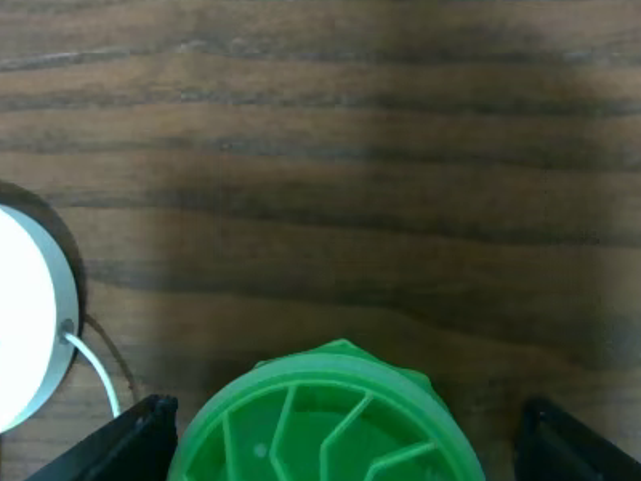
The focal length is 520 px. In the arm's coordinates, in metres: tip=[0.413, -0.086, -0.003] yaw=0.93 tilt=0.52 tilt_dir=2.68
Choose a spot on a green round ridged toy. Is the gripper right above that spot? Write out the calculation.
Green round ridged toy: pixel (326, 446)
Spot straight below the gripper: (333, 424)
Offset right in the image ≈ 0.001 m
Offset up in the image ≈ 0.002 m
Image right, in the arm's axes = (cos(yaw), sin(yaw)) = (cos(0.93), sin(0.93)) = (0.598, 0.802)
Image up, in the arm's axes = (-sin(yaw), cos(yaw)) = (-0.802, 0.598)
Move = offset right × image right + offset up × image up = 0.001 × (0.598, 0.802) + 0.002 × (-0.802, 0.598) = (-0.001, 0.002) m
New position = tip + move = (0.413, -0.086) + (-0.001, 0.002) = (0.412, -0.084) m
Distance to move = √((-0.001)² + 0.002²) = 0.002 m
Lined up (within 0.02 m)? 0.002 < 0.02, so yes
